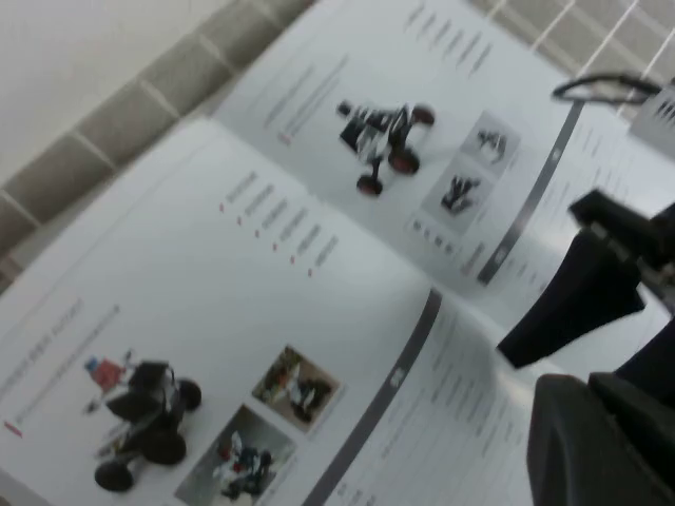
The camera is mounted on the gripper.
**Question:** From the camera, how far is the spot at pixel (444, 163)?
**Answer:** 16 in

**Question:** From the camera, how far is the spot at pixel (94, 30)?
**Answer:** 14 in

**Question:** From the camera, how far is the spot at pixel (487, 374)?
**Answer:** 14 in

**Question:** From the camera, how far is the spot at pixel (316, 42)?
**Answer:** 16 in

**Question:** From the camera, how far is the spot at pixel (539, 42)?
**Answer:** 20 in

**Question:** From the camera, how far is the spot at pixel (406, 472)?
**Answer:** 13 in

